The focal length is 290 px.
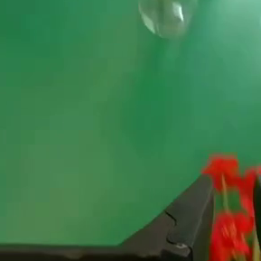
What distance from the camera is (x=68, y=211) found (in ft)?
0.844

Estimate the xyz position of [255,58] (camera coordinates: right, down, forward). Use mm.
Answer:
(157, -92, 347)

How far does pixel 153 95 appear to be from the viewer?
0.308m

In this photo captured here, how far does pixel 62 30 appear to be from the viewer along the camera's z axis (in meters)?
0.321

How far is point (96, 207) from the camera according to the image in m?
0.260

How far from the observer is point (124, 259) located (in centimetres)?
3.6

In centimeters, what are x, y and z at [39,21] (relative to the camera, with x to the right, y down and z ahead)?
(-8.8, -10.9, 32.1)

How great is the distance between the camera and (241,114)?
12.32 inches

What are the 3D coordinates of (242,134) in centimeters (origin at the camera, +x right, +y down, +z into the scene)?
(12.2, 0.4, 30.4)

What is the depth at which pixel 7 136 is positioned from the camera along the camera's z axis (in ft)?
0.903

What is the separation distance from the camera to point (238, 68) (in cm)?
33.6

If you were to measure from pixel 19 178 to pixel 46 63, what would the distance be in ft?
0.367

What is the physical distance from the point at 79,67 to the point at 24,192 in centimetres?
12.7

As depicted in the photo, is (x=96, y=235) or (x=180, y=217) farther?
(x=96, y=235)

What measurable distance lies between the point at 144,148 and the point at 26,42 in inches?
5.99

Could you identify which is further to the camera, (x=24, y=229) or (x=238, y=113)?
(x=238, y=113)

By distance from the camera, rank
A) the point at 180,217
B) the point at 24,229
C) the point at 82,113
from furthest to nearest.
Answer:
1. the point at 82,113
2. the point at 24,229
3. the point at 180,217

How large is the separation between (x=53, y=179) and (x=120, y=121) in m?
0.079

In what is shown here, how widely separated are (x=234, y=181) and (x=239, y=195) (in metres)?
0.015

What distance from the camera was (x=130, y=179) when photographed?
0.895 feet

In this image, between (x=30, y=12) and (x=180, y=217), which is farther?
(x=30, y=12)

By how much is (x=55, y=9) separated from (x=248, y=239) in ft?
0.985

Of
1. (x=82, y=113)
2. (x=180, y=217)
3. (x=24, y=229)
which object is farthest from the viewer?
(x=82, y=113)
